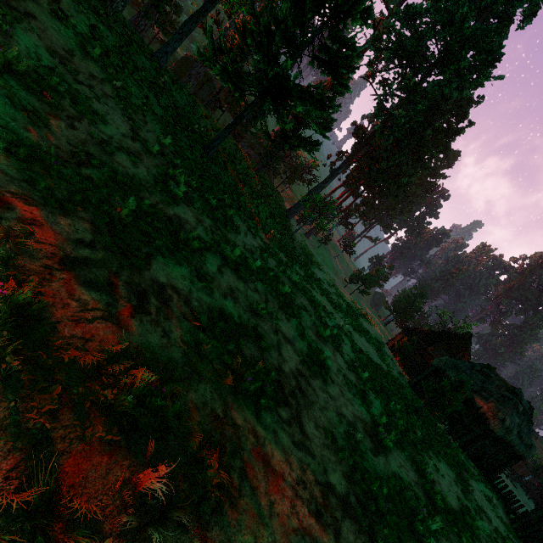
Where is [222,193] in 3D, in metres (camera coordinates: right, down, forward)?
(-2.75, -4.37, 15.28)

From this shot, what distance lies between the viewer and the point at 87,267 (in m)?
3.88

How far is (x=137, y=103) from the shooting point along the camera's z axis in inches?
472

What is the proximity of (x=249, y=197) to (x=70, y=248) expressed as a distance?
16962mm

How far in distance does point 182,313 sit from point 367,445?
263 inches

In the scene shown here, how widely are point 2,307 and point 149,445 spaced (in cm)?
179

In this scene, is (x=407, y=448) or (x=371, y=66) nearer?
(x=407, y=448)

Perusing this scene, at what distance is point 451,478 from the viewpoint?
39.8ft

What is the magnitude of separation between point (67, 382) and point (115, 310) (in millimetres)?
1327

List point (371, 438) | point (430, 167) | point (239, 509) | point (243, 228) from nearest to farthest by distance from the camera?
point (239, 509), point (371, 438), point (243, 228), point (430, 167)

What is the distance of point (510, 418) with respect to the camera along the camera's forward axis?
1917 centimetres

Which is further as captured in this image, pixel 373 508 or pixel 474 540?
pixel 474 540

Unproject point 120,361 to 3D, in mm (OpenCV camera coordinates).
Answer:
(-1695, 1002, 3039)

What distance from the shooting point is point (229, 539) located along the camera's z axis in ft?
8.89

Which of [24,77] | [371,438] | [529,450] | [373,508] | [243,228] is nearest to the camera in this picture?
[373,508]

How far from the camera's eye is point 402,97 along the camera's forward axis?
30.8 m

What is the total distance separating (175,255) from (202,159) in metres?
10.9

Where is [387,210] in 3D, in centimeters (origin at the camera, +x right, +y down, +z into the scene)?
(2807, -1470, 6581)

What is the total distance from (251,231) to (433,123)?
107 ft

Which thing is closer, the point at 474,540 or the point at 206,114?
the point at 474,540

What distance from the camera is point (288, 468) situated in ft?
14.6

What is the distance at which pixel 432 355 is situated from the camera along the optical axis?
30250mm

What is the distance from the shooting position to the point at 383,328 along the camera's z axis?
4494 centimetres
